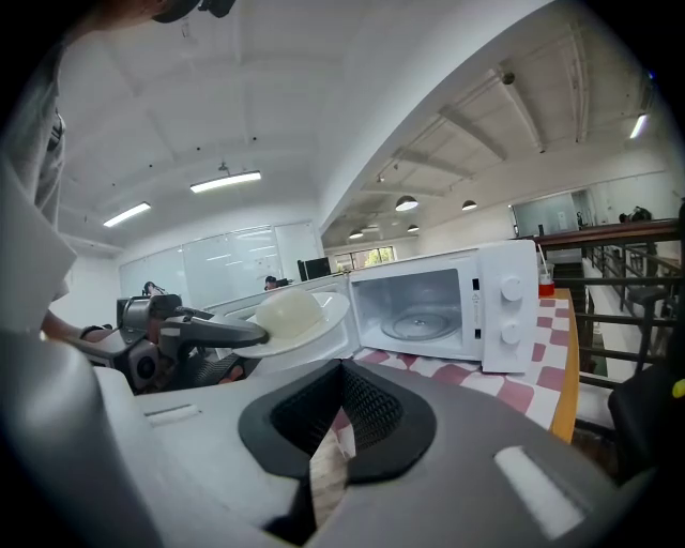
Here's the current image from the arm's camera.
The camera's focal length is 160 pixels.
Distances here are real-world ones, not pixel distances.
Q1. How far is it from point x=402, y=164 over to point x=358, y=187? A rough figure will do. Say it as you would aloud.
A1. Two hundred twenty-five centimetres

Q2. whats closer to the camera point x=323, y=161 or point x=243, y=268
A2. Point x=323, y=161

Q3. How far does point x=466, y=217 lie from the point of view of this shot? A rough figure will do. Say it as you would aloud.
A3. Four hundred twenty-eight centimetres

Q4. checking depth order, point x=407, y=162 or point x=358, y=187 nearer the camera?
A4. Point x=358, y=187

Q5. Is point x=402, y=164 out past 190 centimetres from the camera?
A5. Yep

Q6. Depth of point x=414, y=161 from the viewer? A rough figure will do. Say it as you would aloud.
A6. Three hundred thirty-four centimetres

